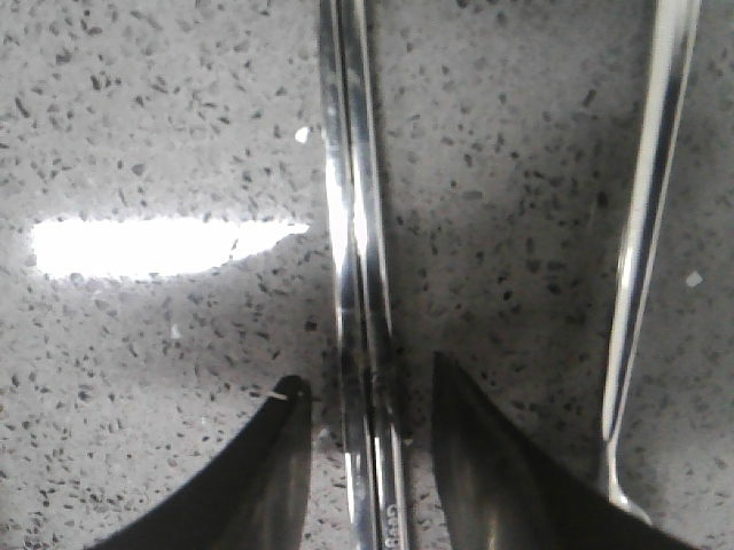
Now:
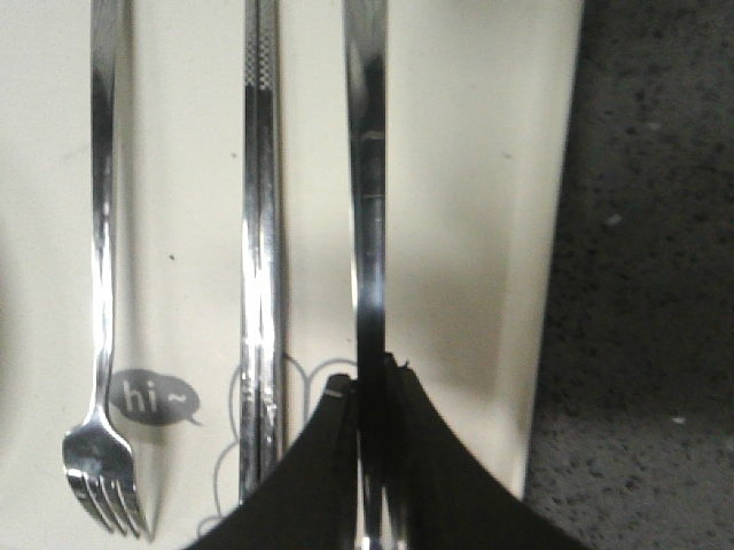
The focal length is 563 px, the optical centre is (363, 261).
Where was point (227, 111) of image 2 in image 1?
out of view
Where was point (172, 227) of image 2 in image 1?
out of view
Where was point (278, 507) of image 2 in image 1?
on the gripper
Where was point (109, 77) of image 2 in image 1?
out of view
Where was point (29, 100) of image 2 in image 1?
out of view
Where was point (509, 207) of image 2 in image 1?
out of view
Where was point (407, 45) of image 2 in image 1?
out of view
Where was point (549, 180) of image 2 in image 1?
out of view
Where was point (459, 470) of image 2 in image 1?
on the gripper
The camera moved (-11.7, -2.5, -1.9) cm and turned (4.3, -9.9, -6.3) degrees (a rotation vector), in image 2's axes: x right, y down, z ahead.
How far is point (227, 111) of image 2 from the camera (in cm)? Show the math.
Match in image 1: out of view, so can't triangulate
Depth by eye ≈ 15.9 cm
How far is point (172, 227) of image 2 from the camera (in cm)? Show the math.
Match in image 1: out of view, so can't triangulate
Depth by eye ≈ 16.8 cm
